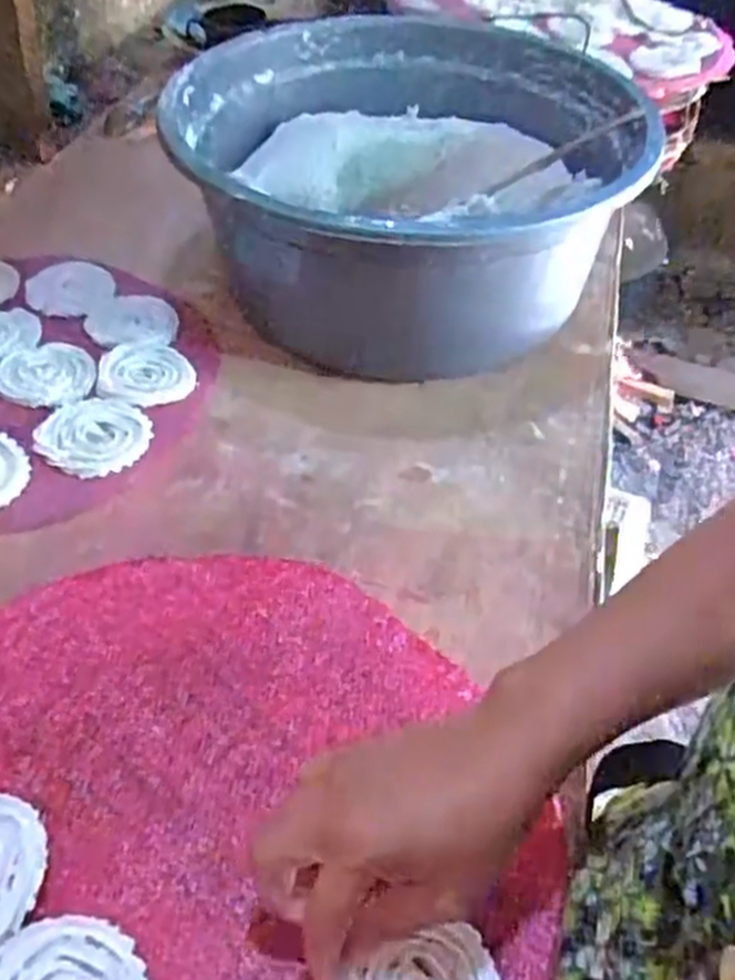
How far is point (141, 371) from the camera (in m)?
0.711
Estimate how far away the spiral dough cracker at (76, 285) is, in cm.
80.7
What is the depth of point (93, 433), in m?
0.650
